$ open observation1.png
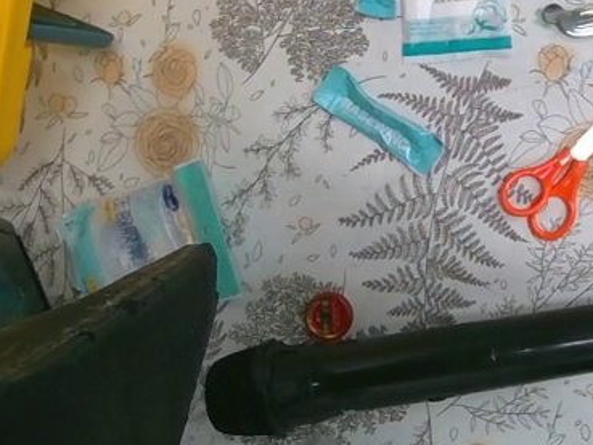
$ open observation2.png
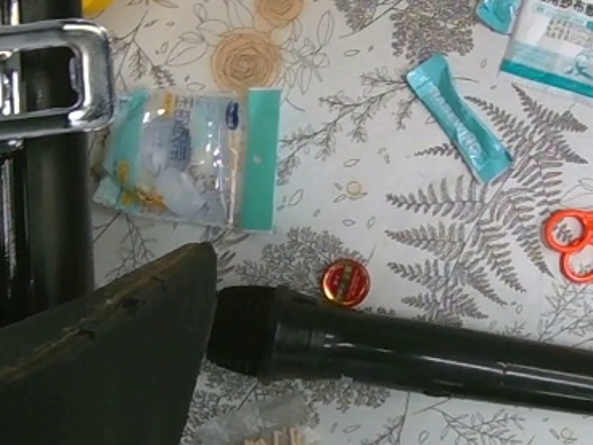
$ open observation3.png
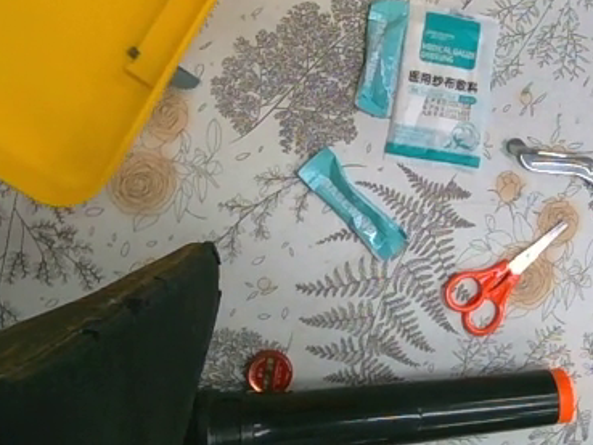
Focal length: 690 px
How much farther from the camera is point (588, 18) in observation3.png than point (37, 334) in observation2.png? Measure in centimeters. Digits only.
31.6

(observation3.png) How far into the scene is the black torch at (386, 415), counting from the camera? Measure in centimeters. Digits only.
39.3

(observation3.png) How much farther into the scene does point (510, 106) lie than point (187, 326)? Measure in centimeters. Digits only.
28.4

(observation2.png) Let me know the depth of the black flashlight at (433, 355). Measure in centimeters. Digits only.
34.6

